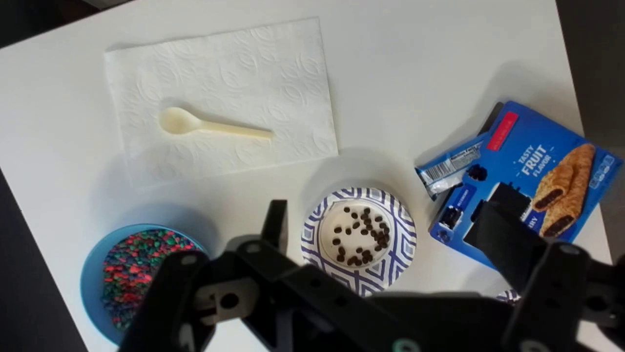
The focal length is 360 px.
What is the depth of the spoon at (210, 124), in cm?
47.5
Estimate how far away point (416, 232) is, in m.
0.497
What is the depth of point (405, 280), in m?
0.506
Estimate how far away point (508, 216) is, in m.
0.140
